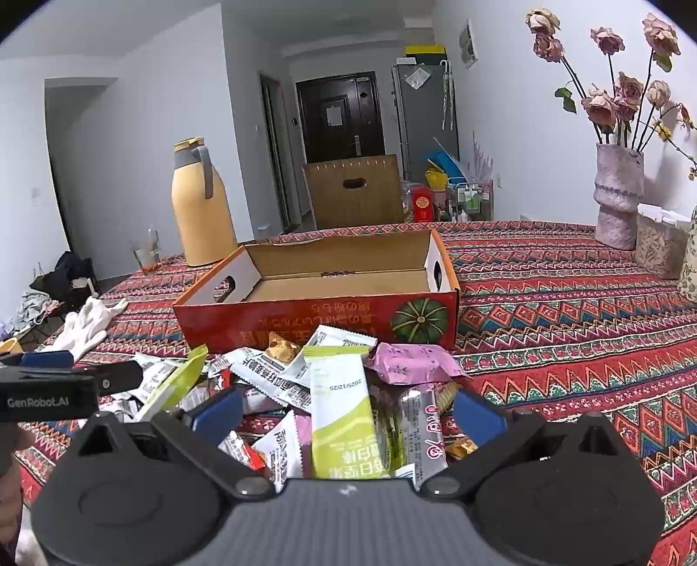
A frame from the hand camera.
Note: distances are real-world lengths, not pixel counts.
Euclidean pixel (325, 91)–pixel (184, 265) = 4.55m
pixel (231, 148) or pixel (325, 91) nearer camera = pixel (231, 148)
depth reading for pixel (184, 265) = 0.76m
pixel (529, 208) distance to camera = 1.36m
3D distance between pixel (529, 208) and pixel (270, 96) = 3.43m
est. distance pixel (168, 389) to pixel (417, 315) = 0.25m
